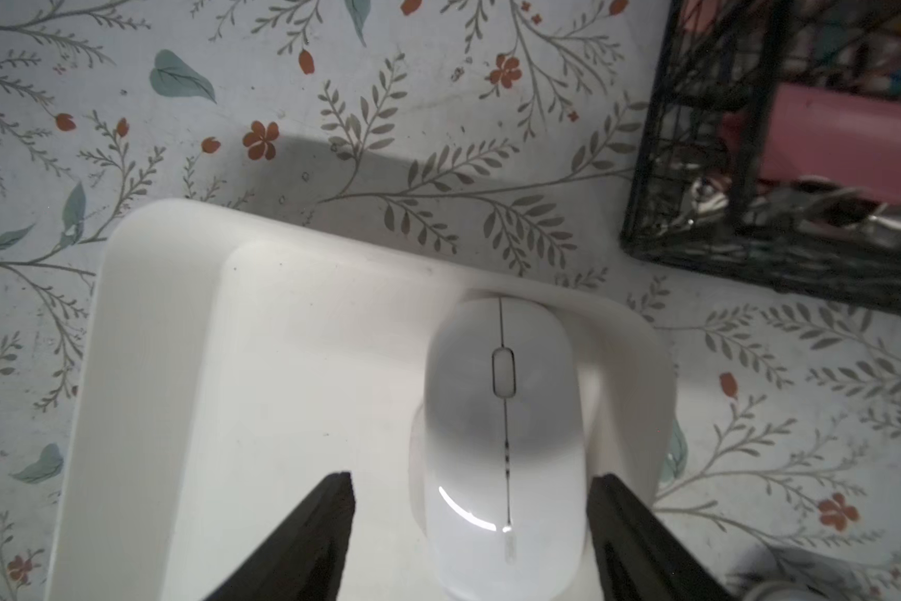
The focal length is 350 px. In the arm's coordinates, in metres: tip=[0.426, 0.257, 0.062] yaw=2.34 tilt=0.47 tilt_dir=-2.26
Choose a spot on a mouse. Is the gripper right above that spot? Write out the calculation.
Mouse: pixel (503, 452)
Going straight down, the gripper lands at: (484, 461)
Gap right in the image ≈ 0.006 m
Gap up in the image ≈ 0.003 m
Image right, in the arm's axes = (cos(yaw), sin(yaw)) = (cos(2.34), sin(2.34)) = (-0.696, 0.718)
Image up, in the arm's axes = (-sin(yaw), cos(yaw)) = (-0.718, -0.696)
Move = gap right · image right + gap up · image up = 0.006 · (-0.696, 0.718) + 0.003 · (-0.718, -0.696) = (-0.006, 0.002) m
New position = tip + move = (0.426, 0.257) + (-0.006, 0.002) = (0.420, 0.259) m
Length of the move = √((-0.006)² + 0.002²) = 0.006 m
Lined up (within 0.02 m)? 0.006 < 0.02, so yes
